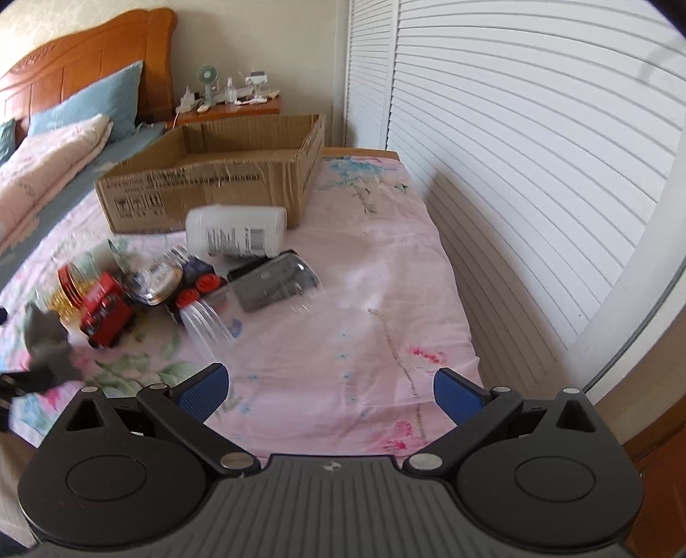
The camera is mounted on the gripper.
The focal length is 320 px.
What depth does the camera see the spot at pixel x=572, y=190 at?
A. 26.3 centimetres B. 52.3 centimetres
A

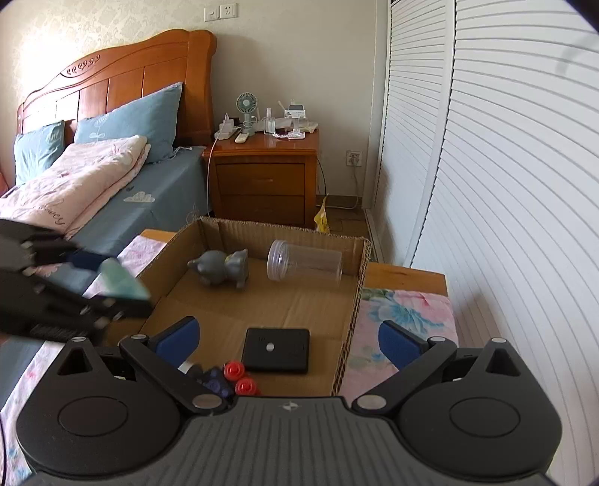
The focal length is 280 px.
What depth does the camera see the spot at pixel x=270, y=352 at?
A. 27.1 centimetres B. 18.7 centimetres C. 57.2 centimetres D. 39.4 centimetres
A

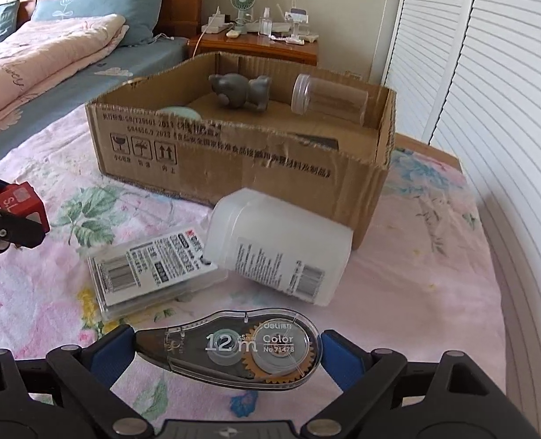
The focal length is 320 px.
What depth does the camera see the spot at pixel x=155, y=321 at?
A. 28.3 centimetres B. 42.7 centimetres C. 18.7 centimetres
C

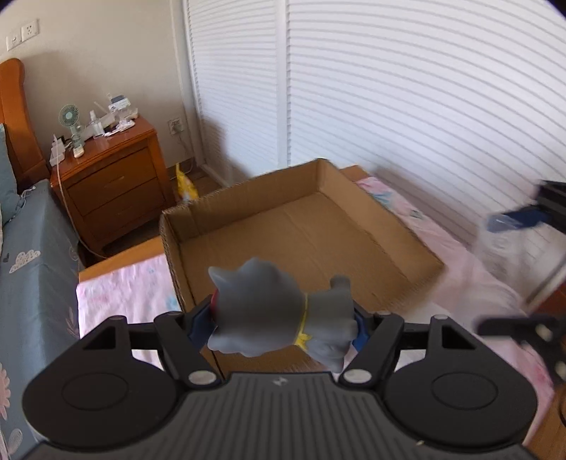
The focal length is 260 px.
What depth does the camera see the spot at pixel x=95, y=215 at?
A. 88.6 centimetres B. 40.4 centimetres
A

